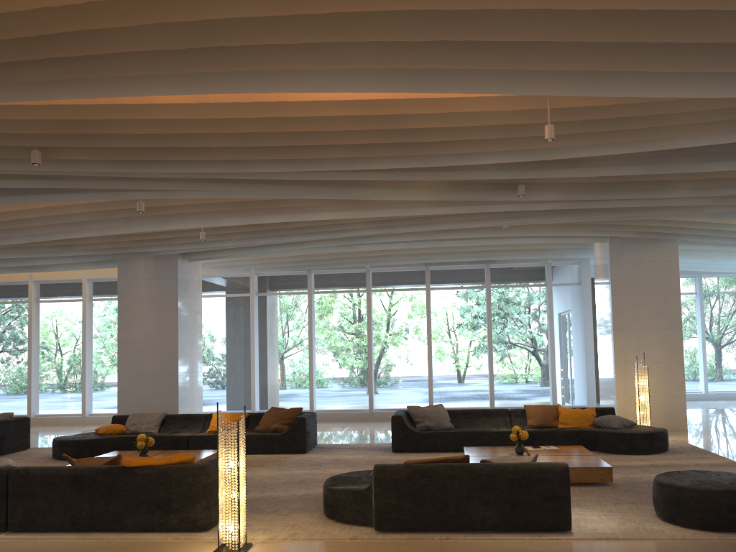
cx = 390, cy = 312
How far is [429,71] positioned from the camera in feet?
15.7

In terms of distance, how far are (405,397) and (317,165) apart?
346 inches

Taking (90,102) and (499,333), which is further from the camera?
(499,333)

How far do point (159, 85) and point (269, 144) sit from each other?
5.83 feet

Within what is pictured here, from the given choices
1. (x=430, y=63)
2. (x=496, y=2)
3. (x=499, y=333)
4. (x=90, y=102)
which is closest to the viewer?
(x=496, y=2)

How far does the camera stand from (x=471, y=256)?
1391cm

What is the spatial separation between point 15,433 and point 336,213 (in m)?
6.73

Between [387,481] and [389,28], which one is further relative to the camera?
[387,481]

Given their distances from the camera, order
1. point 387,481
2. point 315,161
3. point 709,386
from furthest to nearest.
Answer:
point 709,386 → point 315,161 → point 387,481

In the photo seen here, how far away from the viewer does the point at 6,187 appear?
7.76 meters

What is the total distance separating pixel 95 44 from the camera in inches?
173

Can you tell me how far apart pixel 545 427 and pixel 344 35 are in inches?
286

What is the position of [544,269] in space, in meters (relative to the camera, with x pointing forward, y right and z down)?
(14.65, 3.55, -0.99)

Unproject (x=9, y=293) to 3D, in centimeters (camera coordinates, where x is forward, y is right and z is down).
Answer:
(1575, -940, -47)

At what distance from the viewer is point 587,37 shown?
4.39 metres

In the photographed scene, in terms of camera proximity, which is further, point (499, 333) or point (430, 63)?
point (499, 333)

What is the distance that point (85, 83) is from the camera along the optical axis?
4747 millimetres

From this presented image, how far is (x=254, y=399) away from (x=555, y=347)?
23.1 feet

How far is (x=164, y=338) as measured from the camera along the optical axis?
12.6 meters

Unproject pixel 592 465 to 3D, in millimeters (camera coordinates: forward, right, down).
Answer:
(7197, 2287, 1723)

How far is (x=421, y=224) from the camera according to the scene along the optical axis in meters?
10.2

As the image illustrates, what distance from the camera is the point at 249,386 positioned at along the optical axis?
15.1m

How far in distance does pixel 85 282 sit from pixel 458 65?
1336 centimetres
